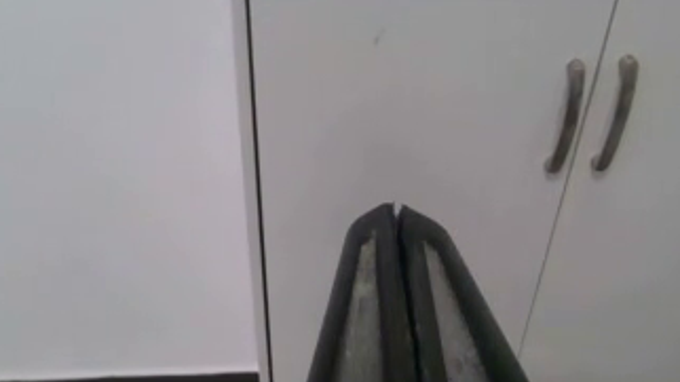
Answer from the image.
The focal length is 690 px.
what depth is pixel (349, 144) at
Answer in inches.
Its depth is about 22.5 inches.

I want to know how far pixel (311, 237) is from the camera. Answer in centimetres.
About 62.1 centimetres.

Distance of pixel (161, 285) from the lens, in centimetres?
That's 105.6 centimetres.

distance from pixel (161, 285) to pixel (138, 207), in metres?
That's roughly 0.150 metres.

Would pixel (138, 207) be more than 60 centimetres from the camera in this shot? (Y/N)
Y

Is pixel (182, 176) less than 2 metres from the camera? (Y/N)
Y

